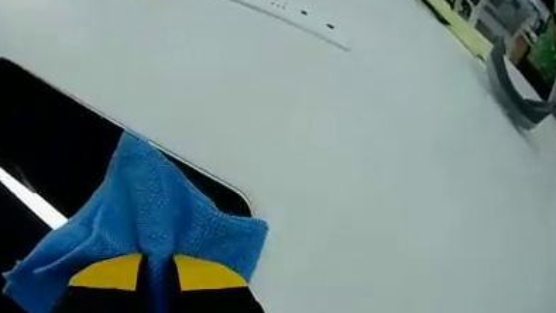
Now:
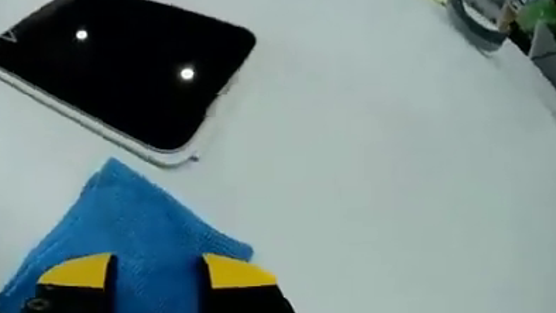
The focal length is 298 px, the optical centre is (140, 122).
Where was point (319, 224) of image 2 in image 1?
out of view
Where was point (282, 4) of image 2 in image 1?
[305, 97]
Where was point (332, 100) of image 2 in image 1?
out of view
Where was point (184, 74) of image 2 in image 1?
hidden
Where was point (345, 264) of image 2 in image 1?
out of view
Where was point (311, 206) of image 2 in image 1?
out of view
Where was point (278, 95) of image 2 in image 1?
out of view
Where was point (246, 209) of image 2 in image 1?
out of view
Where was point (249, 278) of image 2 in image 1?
on the gripper
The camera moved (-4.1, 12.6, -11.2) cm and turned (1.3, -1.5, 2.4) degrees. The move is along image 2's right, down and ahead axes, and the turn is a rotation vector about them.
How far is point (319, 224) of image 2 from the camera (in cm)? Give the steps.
In image 1: out of view, so can't triangulate
Estimated depth ≈ 15.0 cm
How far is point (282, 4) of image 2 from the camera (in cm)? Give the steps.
In image 1: (305, 97)
Lens distortion: too large to triangulate
Estimated depth ≈ 32.0 cm
